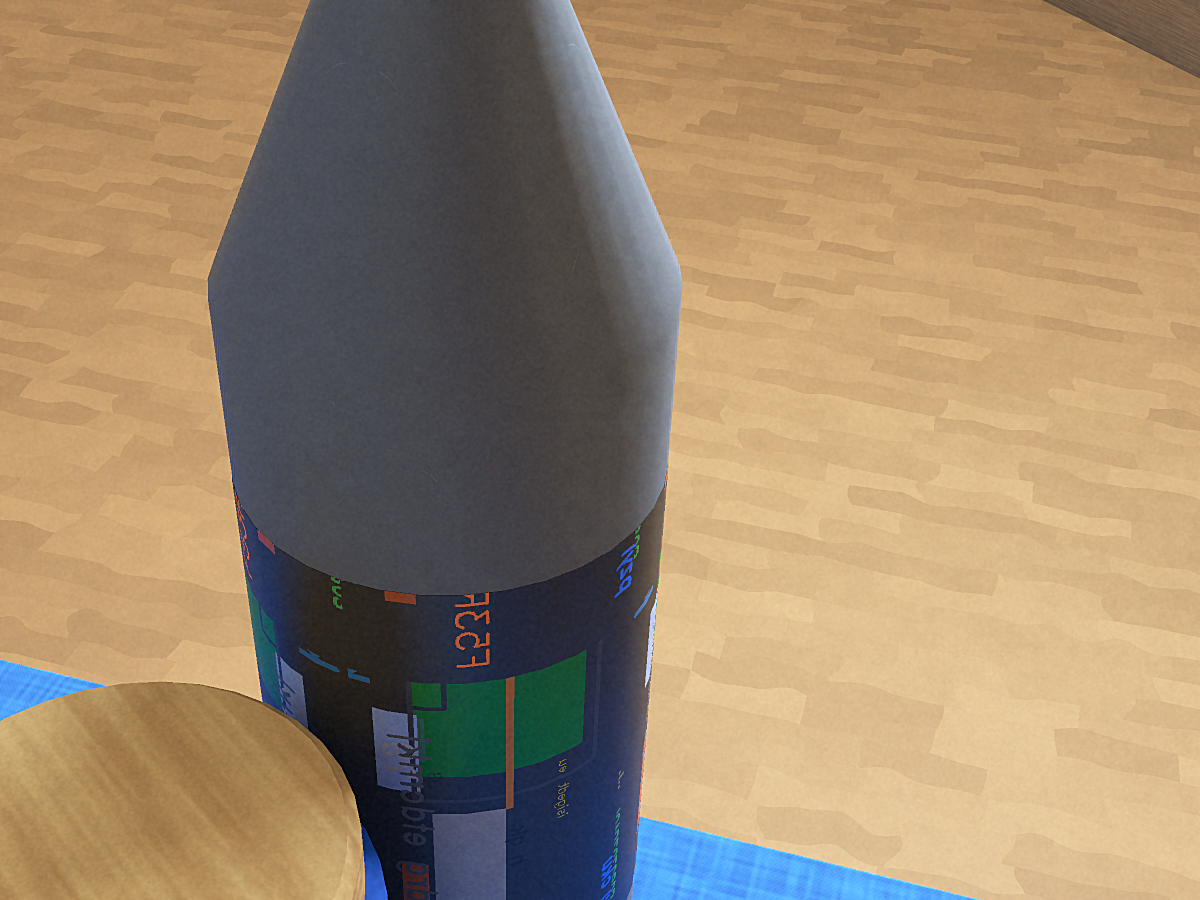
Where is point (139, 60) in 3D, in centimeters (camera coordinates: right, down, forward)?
(-80.2, -67.8, 266.0)

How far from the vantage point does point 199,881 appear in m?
0.231

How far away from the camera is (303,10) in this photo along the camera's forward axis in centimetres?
286.9

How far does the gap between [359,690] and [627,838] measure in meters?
0.081

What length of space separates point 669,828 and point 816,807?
41.26 inches

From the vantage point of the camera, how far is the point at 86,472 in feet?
5.728

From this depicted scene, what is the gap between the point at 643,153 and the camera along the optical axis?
8.028 feet

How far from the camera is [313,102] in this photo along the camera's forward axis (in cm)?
21.3

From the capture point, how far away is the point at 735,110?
2.589 meters

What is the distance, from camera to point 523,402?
0.219 m

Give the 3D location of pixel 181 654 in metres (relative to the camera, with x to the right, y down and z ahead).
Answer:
(-0.417, 0.204, 1.522)

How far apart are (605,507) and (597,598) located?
1.9cm

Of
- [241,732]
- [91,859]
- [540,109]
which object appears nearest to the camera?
[540,109]

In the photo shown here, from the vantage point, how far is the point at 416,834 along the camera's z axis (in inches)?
10.79

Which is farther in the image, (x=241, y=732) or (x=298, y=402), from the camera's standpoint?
(x=241, y=732)

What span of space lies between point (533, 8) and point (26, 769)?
145 mm

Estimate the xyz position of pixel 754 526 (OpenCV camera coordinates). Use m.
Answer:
(0.173, 0.086, 1.714)

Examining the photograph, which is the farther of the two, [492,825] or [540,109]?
[492,825]

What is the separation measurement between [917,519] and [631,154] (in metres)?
1.547

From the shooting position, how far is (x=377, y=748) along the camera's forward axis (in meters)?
0.262

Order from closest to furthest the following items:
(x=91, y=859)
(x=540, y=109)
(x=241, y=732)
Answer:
1. (x=540, y=109)
2. (x=91, y=859)
3. (x=241, y=732)

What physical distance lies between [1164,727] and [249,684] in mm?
895
